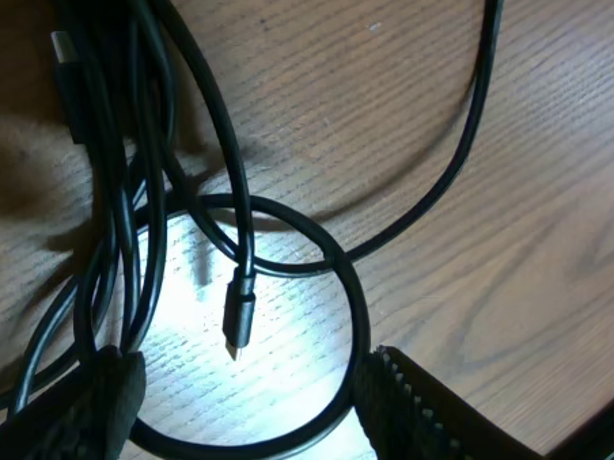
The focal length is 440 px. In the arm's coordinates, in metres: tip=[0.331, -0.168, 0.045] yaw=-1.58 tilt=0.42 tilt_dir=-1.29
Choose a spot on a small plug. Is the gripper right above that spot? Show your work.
Small plug: at (239, 291)
Going straight down, the gripper lands at: (180, 266)
Gap right in the picture ≈ 0.012 m
Gap up in the picture ≈ 0.000 m
Picture right, in the arm's axes = (cos(yaw), sin(yaw)) = (cos(-1.58), sin(-1.58)) = (-0.009, -1.000)
Picture up, in the arm's axes = (-sin(yaw), cos(yaw)) = (1.000, -0.009)
Move = gap right × picture right + gap up × picture up = 0.012 × (-0.009, -1.000) + 0.000 × (1.000, -0.009) = (0.000, -0.012) m
Goal = tip + move = (0.331, -0.168) + (0.000, -0.012) = (0.331, -0.180) m
Distance to move = √(0.000² + (-0.012)²) = 0.012 m
Lined up (within 0.02 m)? 0.012 < 0.02, so yes
